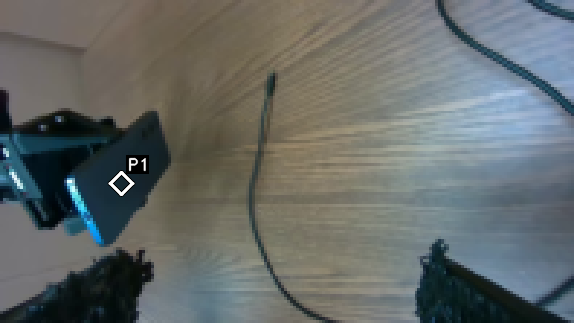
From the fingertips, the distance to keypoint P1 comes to 24 cm.
